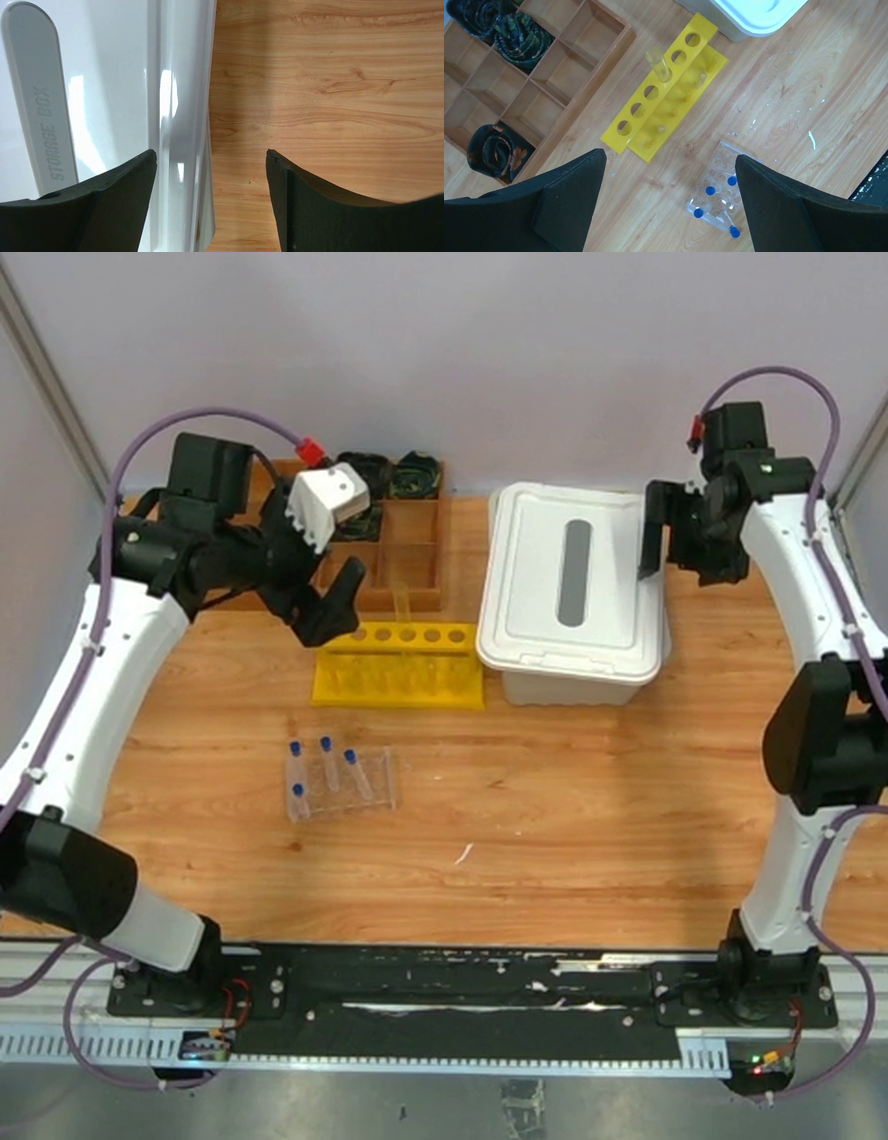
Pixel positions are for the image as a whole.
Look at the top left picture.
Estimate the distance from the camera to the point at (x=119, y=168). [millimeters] 107
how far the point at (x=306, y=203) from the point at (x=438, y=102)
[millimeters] 303
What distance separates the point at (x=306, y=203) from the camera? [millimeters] 80
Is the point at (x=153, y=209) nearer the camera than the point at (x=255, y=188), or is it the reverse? point at (x=153, y=209)
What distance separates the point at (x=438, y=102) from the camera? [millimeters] 268
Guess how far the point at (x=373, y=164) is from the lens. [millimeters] 305
